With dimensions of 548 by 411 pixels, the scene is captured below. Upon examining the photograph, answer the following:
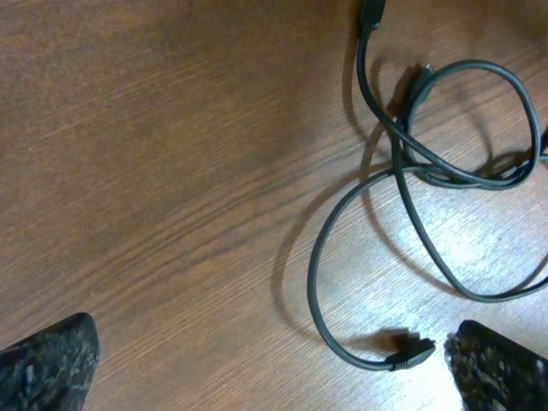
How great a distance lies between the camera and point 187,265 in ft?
0.712

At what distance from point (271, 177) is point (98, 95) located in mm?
106

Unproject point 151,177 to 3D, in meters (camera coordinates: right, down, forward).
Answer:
(-0.068, -0.016, 0.209)

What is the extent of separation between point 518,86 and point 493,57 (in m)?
0.031

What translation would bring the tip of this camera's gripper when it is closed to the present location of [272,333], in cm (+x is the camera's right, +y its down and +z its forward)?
(-0.2, 4.8, 14.1)

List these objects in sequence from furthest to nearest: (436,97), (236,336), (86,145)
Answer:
(436,97), (236,336), (86,145)

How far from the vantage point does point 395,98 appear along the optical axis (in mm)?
264

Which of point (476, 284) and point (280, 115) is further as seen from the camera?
point (476, 284)

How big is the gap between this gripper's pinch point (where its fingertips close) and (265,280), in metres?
0.139

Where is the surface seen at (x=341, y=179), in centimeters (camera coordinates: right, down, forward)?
(4.6, -1.7, 25.1)

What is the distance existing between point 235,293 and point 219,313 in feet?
0.048

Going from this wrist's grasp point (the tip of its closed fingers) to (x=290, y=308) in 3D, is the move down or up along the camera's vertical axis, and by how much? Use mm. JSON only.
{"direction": "down", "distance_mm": 33}

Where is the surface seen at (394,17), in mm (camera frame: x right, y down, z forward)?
(86, -134, 261)

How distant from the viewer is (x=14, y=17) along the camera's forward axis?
18.5 centimetres

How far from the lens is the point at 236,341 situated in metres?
0.229

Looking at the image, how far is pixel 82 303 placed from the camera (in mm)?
198

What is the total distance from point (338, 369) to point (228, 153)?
16.4cm

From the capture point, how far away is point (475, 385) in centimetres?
8.5

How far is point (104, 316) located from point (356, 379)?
173mm

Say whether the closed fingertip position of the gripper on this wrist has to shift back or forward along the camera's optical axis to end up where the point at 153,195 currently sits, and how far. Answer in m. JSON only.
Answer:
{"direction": "forward", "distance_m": 0.114}

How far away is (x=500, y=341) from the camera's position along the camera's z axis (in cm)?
7.8

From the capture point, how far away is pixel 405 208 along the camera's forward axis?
253 millimetres

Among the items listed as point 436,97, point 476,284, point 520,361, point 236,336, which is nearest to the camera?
point 520,361

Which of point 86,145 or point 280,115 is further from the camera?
point 280,115

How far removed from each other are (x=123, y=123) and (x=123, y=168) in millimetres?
24

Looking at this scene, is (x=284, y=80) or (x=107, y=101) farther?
(x=284, y=80)

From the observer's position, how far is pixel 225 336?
0.226 metres
